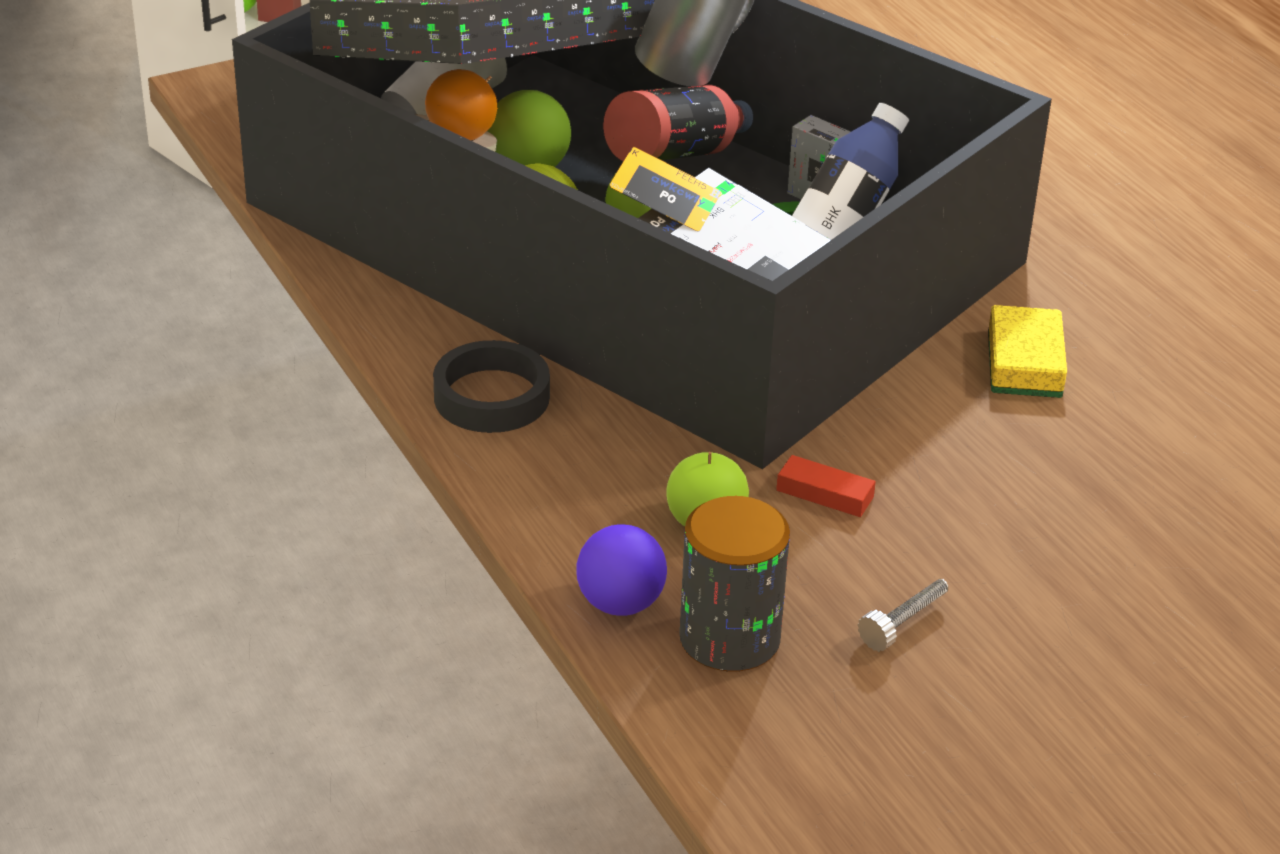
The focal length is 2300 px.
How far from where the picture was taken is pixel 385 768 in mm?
2563

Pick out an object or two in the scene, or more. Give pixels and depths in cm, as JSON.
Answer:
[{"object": "card", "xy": [665, 189], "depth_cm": 195.3}, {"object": "bottle", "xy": [854, 175], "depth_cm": 196.7}]

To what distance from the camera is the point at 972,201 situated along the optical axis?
1.947 m

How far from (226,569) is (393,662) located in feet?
0.885

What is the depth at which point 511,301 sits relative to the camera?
1950 mm

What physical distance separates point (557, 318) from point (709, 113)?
10.85 inches

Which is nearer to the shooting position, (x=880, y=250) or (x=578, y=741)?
(x=880, y=250)

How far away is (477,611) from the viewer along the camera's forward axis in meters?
2.772

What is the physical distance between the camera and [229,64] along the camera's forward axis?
7.683ft

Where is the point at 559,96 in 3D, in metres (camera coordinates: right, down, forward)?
(-0.081, -0.331, 2.303)

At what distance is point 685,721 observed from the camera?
161.6cm

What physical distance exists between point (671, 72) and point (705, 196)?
0.174 m

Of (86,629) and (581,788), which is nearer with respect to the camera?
(581,788)

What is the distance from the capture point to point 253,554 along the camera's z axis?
284.3cm

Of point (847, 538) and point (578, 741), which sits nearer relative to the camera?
point (847, 538)

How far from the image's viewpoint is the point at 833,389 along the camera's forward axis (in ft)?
6.183

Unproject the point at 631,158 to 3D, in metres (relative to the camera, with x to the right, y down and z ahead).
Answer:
(-0.007, -0.229, 1.963)

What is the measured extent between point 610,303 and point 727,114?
30.8 centimetres
